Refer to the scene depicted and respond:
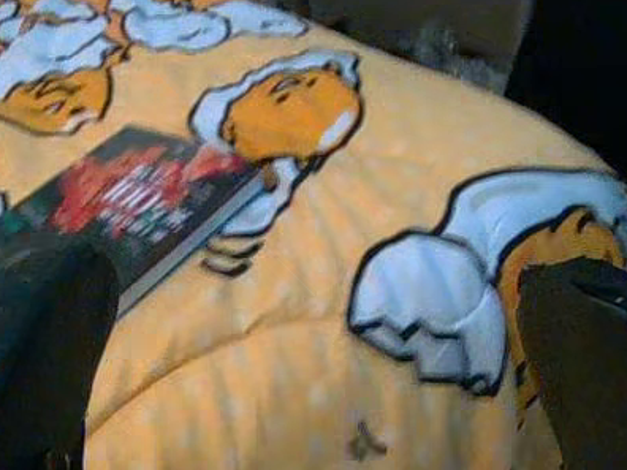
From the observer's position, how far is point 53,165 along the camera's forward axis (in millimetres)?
466

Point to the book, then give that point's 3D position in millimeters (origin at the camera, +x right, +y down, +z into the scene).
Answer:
(106, 209), at (-134, -16, 408)

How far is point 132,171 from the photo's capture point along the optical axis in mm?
437

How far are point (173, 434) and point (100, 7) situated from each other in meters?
0.577

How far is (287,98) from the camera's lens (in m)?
0.505

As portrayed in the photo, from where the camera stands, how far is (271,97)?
1.667 ft

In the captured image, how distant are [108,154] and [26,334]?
0.417m

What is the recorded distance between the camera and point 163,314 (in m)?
0.345

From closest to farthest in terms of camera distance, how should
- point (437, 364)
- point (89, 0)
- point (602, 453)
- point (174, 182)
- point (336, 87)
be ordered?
point (602, 453) → point (437, 364) → point (174, 182) → point (336, 87) → point (89, 0)

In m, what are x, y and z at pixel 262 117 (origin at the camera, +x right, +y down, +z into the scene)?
(-0.039, -0.088, 0.484)

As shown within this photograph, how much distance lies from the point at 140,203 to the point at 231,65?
204 mm

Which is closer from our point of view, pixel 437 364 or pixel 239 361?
pixel 239 361

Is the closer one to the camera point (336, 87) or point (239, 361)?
point (239, 361)

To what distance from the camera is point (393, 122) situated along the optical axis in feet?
1.566

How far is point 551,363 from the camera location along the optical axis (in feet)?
0.312

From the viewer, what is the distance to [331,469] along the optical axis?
340 millimetres

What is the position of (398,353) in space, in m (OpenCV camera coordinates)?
(0.047, 0.067, 0.364)

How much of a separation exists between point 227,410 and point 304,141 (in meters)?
0.210
